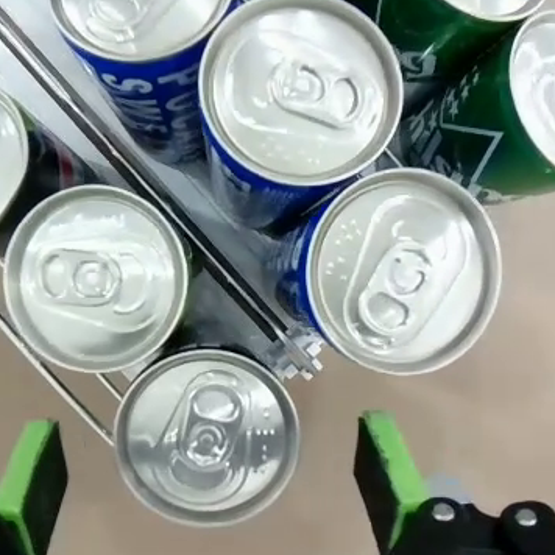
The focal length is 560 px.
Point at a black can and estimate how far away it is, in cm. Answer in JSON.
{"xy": [205, 431], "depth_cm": 15.2}
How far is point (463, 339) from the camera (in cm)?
13.4
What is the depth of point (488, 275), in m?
0.136
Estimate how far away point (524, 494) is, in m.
0.273
